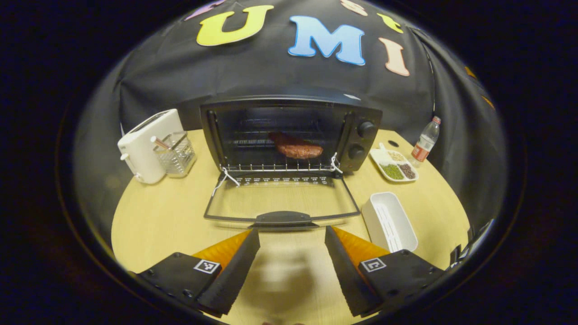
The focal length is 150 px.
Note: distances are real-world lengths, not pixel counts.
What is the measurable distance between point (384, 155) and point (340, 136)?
0.855 feet

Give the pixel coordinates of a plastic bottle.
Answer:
(425,141)

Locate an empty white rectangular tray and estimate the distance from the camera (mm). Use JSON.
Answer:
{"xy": [389, 221], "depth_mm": 246}

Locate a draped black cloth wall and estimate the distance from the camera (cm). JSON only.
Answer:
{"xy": [253, 74], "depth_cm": 46.1}

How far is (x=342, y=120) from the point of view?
0.269 meters

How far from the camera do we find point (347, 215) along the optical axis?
22.3 centimetres

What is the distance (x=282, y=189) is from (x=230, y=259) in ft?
0.830

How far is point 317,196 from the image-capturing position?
1.028 feet

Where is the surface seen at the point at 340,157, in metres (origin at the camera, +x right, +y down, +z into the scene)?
(0.119, -0.022, 0.323)

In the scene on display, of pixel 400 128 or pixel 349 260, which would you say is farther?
pixel 400 128

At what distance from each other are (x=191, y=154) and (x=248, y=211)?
0.275 m

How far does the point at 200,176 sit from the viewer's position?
34.6 cm

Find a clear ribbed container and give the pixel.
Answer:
(177, 153)

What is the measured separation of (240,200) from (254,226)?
8.4 centimetres

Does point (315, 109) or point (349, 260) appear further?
point (315, 109)

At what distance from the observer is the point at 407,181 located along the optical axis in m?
0.339

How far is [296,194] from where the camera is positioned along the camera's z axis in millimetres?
317

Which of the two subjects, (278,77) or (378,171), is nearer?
(378,171)

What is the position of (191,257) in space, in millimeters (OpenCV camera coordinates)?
(-67, 71, 61)

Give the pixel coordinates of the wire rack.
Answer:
(280, 166)

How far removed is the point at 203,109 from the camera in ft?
0.686

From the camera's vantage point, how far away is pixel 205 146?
1.529 ft
